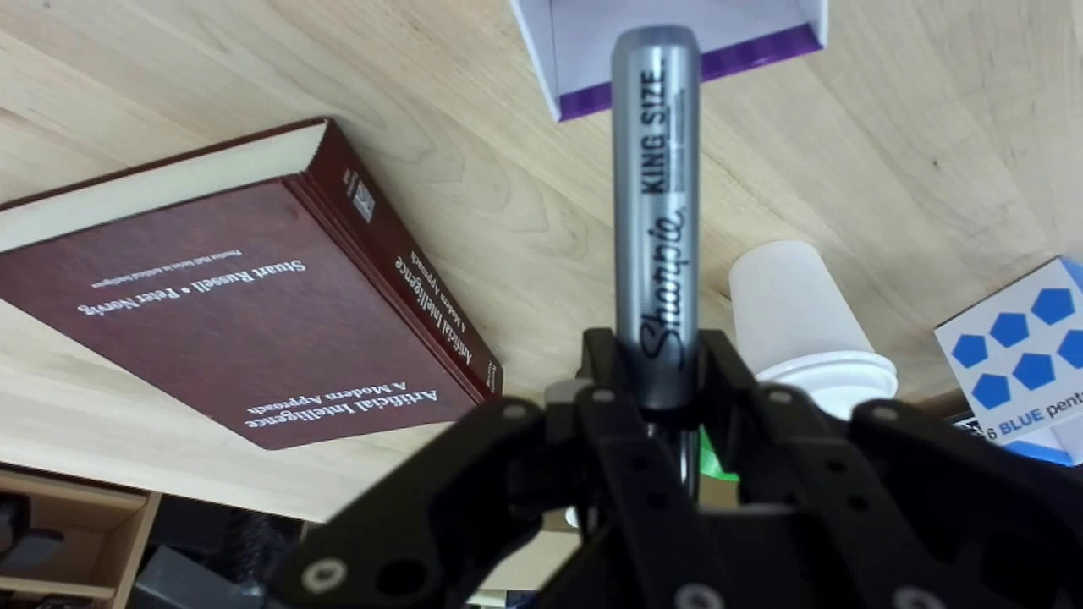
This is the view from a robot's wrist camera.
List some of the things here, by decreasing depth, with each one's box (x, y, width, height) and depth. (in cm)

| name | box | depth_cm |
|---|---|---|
| white box with blue pentagons | [935, 257, 148, 207] | 39.9 |
| white cup | [729, 241, 169, 179] | 32.4 |
| dark red book | [0, 118, 503, 331] | 31.8 |

